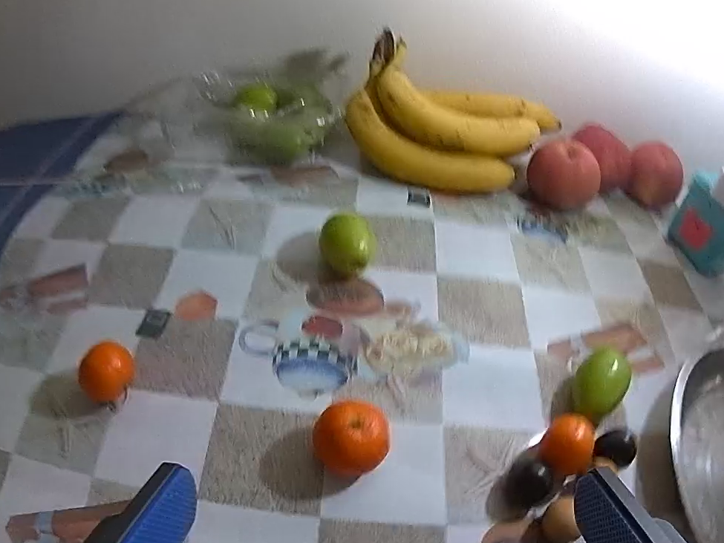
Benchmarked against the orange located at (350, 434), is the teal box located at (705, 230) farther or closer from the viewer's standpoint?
Farther
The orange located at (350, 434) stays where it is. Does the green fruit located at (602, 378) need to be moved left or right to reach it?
Left
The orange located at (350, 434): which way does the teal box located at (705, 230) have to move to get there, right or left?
Left
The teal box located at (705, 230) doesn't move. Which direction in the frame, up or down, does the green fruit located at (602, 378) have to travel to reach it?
Up
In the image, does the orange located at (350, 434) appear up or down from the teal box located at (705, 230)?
Down
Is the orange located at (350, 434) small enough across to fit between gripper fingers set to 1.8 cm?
No
